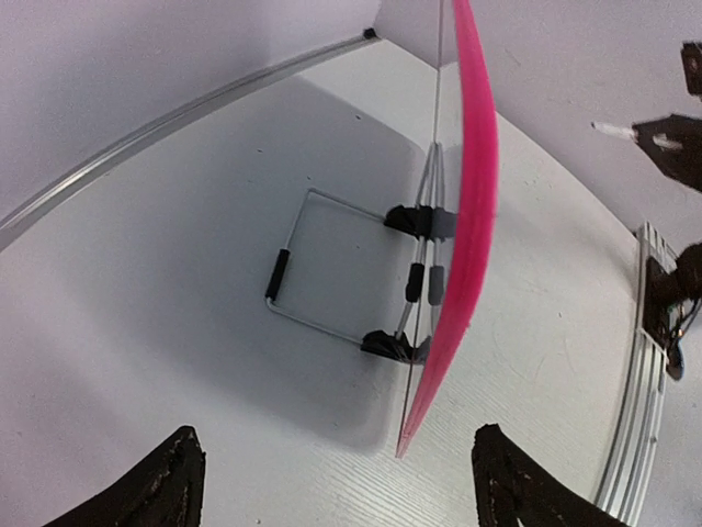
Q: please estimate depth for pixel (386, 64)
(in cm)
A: Around 65.1 cm.
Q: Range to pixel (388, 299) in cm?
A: Around 38.8 cm.
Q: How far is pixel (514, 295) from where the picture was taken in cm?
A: Around 43.7 cm.
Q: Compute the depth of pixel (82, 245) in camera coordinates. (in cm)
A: Around 32.3 cm.
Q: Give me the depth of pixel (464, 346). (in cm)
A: Around 38.1 cm.
